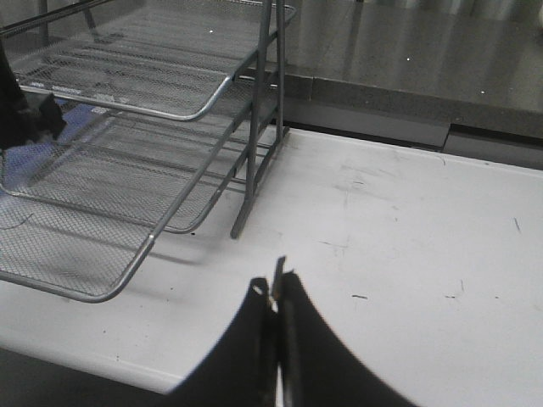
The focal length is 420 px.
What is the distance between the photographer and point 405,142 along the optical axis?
0.696m

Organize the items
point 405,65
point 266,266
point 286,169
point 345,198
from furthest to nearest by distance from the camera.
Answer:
point 405,65 → point 286,169 → point 345,198 → point 266,266

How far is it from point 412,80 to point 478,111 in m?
0.112

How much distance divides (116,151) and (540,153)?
641 mm

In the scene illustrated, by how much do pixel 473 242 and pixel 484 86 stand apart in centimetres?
30.5

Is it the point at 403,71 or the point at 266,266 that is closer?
the point at 266,266

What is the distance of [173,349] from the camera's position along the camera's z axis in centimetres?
36.9

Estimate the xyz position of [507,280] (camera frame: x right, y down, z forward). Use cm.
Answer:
(26.4, 9.6, 46.6)

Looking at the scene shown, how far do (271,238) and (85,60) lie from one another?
294mm

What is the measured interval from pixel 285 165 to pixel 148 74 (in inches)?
9.67

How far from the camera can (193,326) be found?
0.389 m

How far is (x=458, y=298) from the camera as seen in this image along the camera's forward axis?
1.441 ft

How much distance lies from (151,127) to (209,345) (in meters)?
0.396

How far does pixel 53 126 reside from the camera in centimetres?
34.4

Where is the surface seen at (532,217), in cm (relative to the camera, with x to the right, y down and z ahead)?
(35.2, 3.2, 56.3)

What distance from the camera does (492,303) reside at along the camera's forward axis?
0.437m

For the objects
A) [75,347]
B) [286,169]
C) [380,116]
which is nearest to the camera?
[75,347]

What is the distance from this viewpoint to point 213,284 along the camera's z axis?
431mm

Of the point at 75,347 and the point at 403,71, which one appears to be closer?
the point at 75,347

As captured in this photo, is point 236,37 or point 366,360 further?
point 236,37

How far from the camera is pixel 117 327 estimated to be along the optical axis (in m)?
0.381

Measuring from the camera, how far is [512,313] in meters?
0.429

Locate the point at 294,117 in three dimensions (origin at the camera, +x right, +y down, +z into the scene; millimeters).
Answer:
(44, -131, 714)
